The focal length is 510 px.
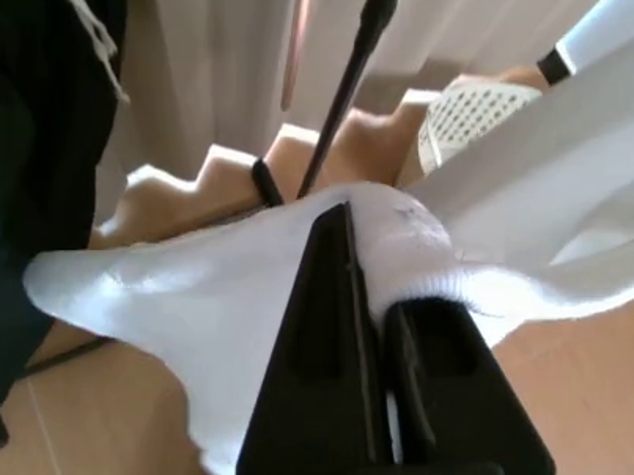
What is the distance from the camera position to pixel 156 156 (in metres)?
1.196

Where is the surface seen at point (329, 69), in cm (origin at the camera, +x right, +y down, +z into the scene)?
(2.6, -39.0, 120.7)

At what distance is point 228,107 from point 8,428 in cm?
83.9

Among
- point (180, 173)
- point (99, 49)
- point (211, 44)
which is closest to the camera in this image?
point (99, 49)

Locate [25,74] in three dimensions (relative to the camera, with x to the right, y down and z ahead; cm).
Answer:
(-23.1, -12.9, 41.0)

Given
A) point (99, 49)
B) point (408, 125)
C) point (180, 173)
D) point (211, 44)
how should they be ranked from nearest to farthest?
point (99, 49)
point (211, 44)
point (180, 173)
point (408, 125)

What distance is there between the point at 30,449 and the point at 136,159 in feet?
2.180

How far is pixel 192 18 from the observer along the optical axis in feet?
2.767

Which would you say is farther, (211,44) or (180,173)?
(180,173)

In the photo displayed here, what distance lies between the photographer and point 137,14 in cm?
75.4

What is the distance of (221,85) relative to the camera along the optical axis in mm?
1096

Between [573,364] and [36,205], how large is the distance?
55.19 inches

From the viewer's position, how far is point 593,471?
1.318 metres

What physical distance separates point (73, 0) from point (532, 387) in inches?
53.36

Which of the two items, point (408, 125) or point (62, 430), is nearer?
point (62, 430)

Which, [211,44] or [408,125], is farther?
[408,125]

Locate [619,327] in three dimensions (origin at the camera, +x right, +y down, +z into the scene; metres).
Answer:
(0.875, 0.263, 1.484)

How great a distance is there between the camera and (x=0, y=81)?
0.364 m

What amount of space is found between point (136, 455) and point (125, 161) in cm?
64.9

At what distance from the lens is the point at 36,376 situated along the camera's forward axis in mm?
1131

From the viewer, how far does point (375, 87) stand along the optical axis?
1.377m

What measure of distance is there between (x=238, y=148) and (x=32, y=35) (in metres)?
0.968

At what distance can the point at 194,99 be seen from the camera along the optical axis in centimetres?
104.2
